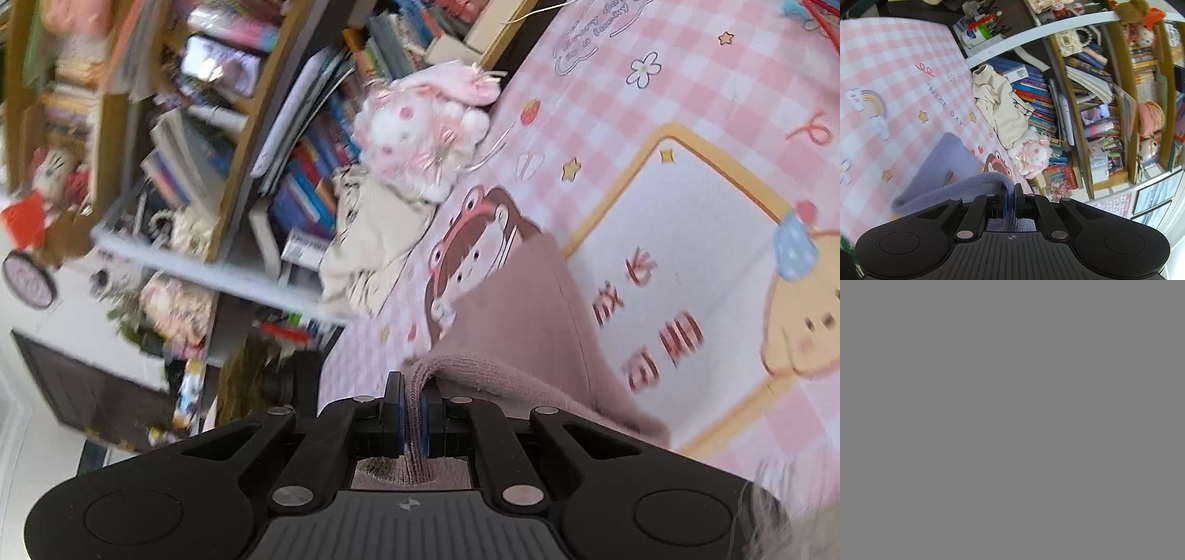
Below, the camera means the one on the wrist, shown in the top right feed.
proximity winner the surface at (991, 137) vs the knit at (952, 163): knit at (952, 163)
proximity winner the crammed bookshelf at (1087, 107) vs the tabletop at (893, 75): tabletop
proximity winner the surface at (905, 177) vs the pink plush at (1031, 155): surface at (905, 177)
